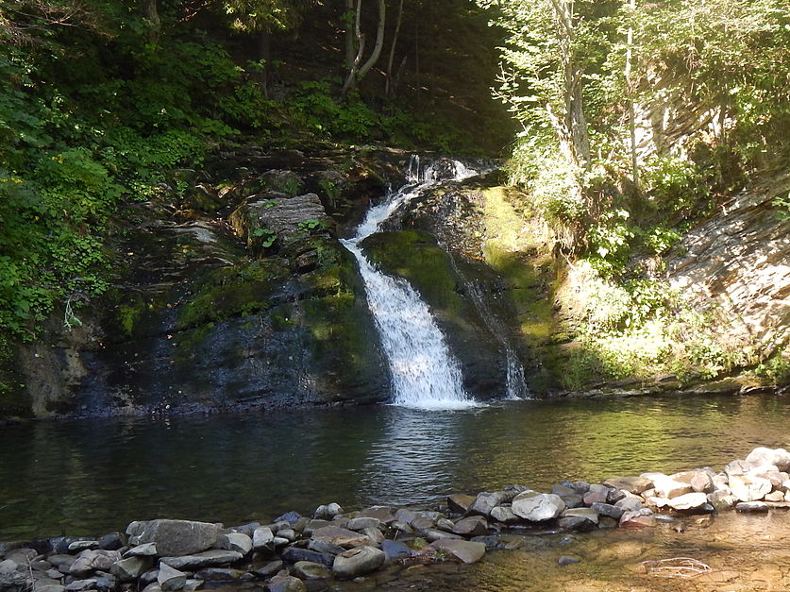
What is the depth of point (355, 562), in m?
5.012
